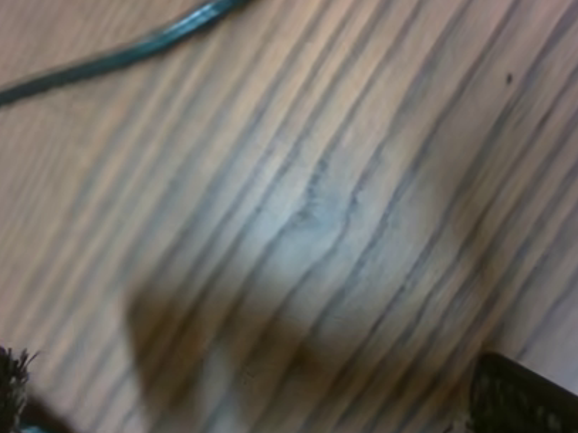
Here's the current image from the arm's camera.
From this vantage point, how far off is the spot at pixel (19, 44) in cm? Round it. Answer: It's roughly 14 cm from the lens.
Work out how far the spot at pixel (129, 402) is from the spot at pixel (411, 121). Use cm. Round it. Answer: It's about 11 cm.
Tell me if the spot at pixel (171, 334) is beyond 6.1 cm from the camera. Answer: Yep
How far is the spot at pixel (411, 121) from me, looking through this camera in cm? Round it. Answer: 11 cm or so.
